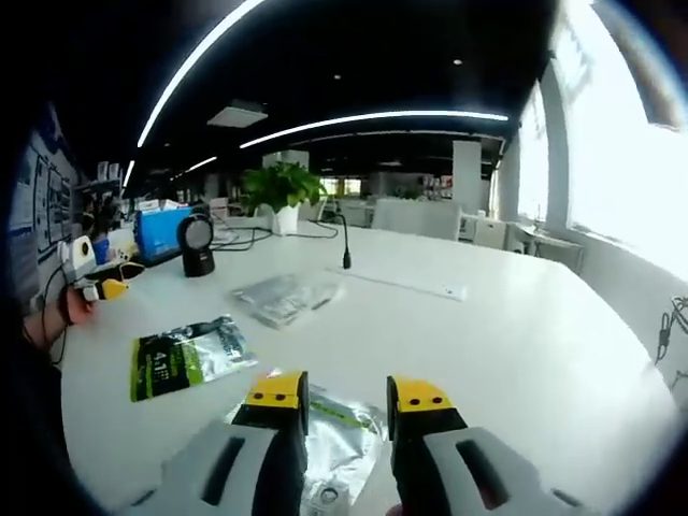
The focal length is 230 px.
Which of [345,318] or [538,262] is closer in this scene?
[345,318]

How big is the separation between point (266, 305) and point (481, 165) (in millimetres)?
5579

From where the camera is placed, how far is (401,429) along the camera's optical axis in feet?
0.20

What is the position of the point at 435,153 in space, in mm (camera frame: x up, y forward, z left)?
(2793, 4950, -1942)

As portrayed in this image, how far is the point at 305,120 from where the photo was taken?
384.7 cm

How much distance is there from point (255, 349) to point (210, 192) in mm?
6454

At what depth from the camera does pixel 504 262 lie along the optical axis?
61.7 cm

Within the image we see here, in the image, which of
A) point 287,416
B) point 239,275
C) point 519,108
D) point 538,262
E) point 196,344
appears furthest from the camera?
point 519,108

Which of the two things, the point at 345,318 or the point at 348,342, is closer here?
the point at 348,342

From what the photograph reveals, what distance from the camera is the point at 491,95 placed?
2.17m

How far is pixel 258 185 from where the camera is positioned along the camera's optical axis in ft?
2.56

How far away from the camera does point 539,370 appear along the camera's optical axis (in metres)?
0.18

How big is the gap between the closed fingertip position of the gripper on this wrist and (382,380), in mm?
91

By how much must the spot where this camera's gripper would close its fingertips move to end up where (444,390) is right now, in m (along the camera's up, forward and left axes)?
(-0.064, 0.055, -0.071)

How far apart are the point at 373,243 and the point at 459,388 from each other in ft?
2.01

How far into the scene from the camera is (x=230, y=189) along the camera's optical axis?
510.7 centimetres

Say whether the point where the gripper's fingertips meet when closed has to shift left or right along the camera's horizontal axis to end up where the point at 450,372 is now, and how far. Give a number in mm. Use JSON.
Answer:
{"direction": "right", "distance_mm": 86}

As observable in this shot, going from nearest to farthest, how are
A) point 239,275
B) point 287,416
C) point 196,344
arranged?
1. point 287,416
2. point 196,344
3. point 239,275

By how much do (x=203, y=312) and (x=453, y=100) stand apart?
3943 millimetres

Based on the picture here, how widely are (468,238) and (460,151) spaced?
2.97 metres

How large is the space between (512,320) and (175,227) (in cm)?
94.9

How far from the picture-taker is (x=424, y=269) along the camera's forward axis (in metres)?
0.52

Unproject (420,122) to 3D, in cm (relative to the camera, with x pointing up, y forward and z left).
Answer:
(292.0, 385.1, -128.2)

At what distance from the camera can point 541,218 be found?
6.055ft

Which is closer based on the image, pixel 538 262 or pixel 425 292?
pixel 425 292

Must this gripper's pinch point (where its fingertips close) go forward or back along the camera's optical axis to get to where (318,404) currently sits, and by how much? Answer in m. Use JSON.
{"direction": "forward", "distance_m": 0.034}

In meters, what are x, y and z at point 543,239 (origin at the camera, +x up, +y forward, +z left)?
(0.162, 1.057, -1.145)
